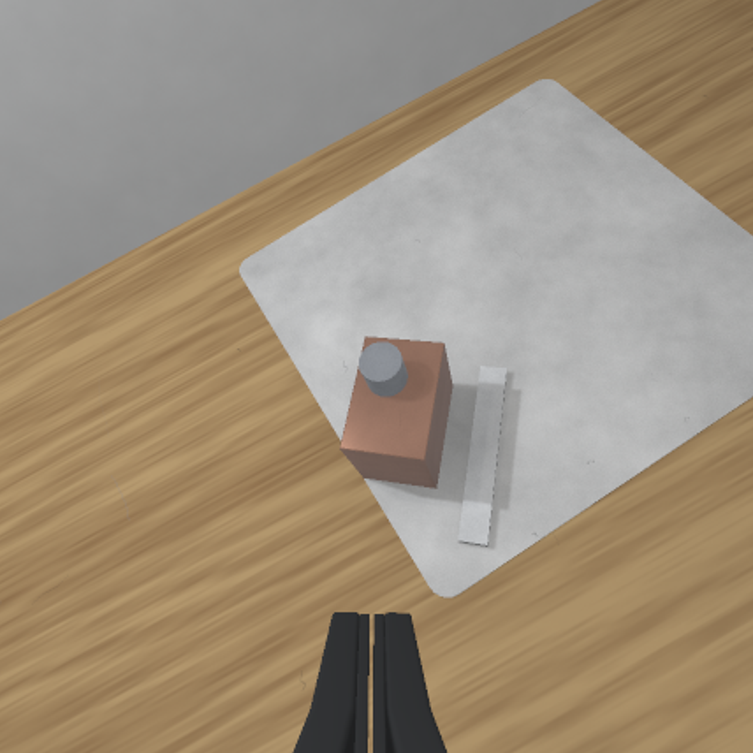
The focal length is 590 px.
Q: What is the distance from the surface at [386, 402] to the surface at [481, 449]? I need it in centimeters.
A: 7.3 centimeters
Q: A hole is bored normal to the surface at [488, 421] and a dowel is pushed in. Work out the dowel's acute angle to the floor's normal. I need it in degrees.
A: 0 degrees
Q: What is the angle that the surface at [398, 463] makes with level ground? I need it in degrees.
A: 89 degrees
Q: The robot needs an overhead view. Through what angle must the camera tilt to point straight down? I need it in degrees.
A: 28 degrees
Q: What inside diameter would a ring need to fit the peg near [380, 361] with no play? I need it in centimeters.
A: 2.3 centimeters
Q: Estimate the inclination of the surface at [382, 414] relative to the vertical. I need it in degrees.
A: 90 degrees
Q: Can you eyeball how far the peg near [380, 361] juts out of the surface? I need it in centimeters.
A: 2.0 centimeters
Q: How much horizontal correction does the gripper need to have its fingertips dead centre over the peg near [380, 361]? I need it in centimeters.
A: 13.7 centimeters
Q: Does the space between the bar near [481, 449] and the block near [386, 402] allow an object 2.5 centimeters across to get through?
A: no
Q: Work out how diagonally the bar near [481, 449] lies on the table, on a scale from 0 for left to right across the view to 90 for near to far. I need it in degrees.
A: 79 degrees
